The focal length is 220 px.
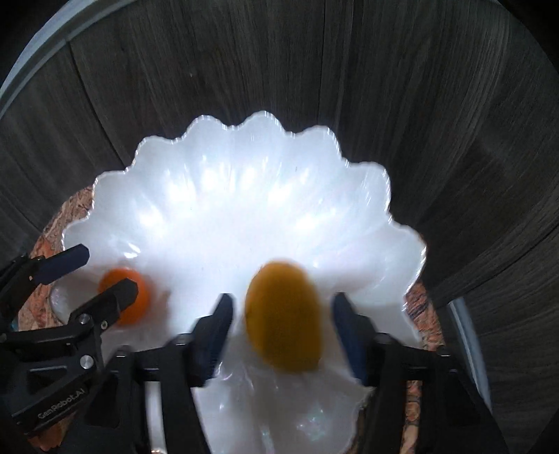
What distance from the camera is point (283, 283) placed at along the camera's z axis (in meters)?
0.134

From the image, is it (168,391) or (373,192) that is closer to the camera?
(168,391)

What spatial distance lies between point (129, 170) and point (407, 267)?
0.252m

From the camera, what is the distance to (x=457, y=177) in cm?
16.6

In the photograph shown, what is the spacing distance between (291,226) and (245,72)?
27.8 centimetres

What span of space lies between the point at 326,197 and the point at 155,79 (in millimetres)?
319

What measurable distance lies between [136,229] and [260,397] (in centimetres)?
18.6

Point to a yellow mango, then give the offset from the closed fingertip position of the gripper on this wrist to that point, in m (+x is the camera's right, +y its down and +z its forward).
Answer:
[283, 317], offset (-0.001, 0.010, -0.005)

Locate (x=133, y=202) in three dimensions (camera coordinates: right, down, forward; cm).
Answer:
(-15.0, -3.9, 17.7)

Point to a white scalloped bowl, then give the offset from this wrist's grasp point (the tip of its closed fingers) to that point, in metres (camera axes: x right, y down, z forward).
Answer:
[244, 168], offset (-0.037, -0.107, 0.067)

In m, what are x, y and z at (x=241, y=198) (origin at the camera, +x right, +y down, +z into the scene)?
(-0.038, -0.040, 0.198)

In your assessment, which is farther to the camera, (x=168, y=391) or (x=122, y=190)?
(x=122, y=190)

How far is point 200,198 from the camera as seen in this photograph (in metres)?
0.199

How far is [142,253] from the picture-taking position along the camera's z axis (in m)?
0.176

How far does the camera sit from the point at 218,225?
0.193 m

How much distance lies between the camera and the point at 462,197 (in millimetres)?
168

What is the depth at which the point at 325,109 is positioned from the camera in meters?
0.362

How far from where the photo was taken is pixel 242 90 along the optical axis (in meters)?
0.290

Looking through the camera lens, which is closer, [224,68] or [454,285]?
[454,285]
